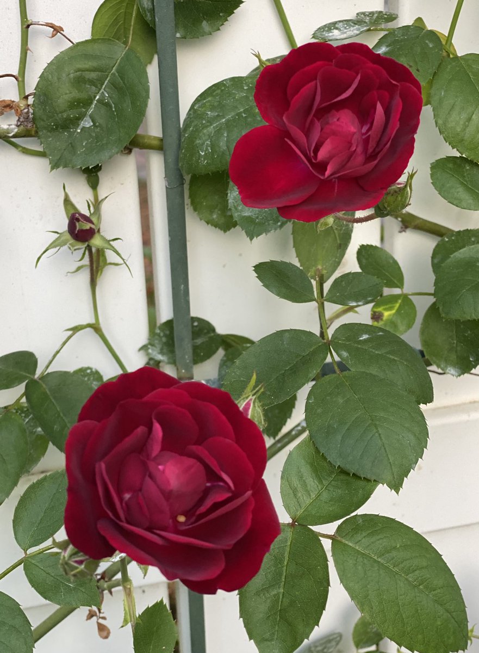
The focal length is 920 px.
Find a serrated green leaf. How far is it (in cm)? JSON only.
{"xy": [89, 102], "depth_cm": 38.7}
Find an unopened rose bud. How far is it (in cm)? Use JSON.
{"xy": [396, 198], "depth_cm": 34.7}
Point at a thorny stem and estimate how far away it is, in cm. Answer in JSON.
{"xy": [323, 320], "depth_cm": 38.2}
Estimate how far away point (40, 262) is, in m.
0.425
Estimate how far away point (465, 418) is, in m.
0.513
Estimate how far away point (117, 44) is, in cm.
38.8
